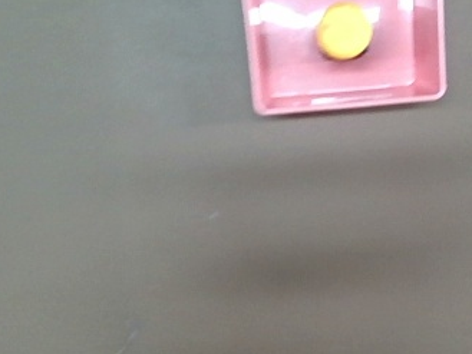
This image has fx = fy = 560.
what depth is the yellow button at pixel (345,29) at
[A] 52 inches [B] 94 inches [C] 16 inches [D] 28 inches

C

Quick one: is the yellow button at pixel (345,29) under 3.4 inches wide?
[A] No [B] Yes

B

